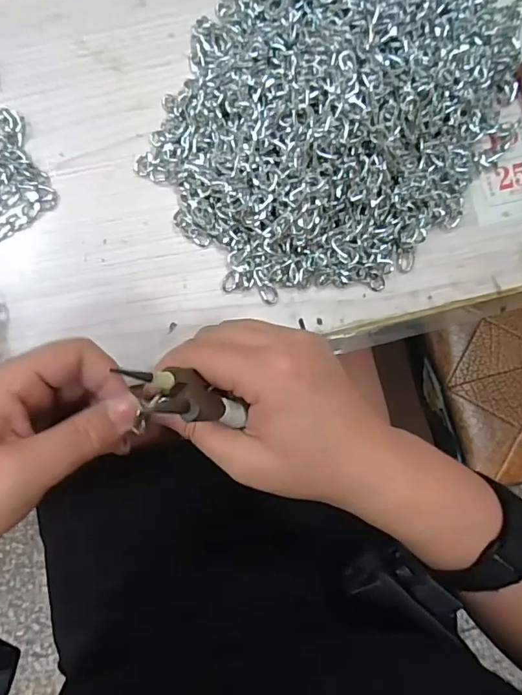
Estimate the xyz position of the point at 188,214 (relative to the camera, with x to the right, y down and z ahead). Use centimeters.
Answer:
(-5.0, -9.2, 32.7)

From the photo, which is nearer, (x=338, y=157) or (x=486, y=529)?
(x=486, y=529)

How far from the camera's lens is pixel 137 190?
33.4 centimetres

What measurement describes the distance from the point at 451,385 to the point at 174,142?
0.58 metres

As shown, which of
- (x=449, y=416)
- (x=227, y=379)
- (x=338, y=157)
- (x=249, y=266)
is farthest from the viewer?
(x=449, y=416)

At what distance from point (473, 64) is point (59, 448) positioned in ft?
1.17

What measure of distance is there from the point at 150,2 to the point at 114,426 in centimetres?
31.4

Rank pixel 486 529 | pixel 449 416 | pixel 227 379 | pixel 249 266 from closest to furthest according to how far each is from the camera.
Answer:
pixel 227 379 < pixel 486 529 < pixel 249 266 < pixel 449 416

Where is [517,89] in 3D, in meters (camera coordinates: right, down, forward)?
(0.188, -0.191, 0.364)

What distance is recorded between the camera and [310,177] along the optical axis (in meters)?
0.30

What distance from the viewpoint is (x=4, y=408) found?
21.1 centimetres

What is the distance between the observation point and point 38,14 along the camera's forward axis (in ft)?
1.09

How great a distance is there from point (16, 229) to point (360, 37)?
25.7 centimetres

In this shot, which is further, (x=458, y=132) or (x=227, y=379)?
(x=458, y=132)

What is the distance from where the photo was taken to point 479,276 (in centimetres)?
35.5

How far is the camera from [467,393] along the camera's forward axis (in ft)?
2.43

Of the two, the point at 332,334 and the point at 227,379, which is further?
the point at 332,334

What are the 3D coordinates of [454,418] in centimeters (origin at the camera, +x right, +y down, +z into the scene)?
(29.1, 10.7, 74.9)

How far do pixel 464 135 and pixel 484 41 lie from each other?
6.5 centimetres

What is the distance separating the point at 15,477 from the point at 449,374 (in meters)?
0.67

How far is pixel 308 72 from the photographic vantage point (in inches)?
11.42

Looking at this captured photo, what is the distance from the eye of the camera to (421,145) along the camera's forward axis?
12.83 inches

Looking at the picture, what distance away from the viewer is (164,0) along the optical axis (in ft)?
1.13
